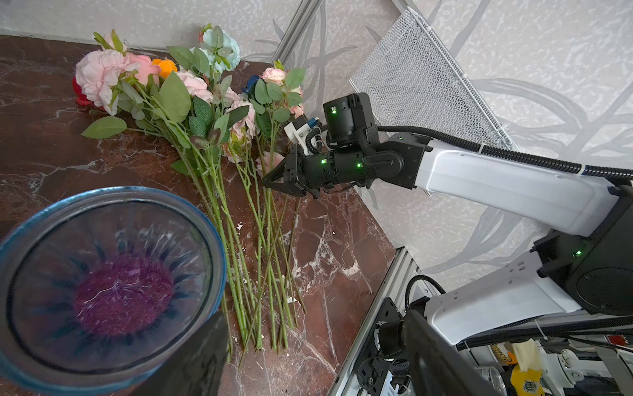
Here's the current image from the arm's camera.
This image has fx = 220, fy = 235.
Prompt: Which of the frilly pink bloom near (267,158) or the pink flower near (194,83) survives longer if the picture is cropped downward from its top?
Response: the frilly pink bloom

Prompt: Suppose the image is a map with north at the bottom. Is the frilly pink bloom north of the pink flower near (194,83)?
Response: yes

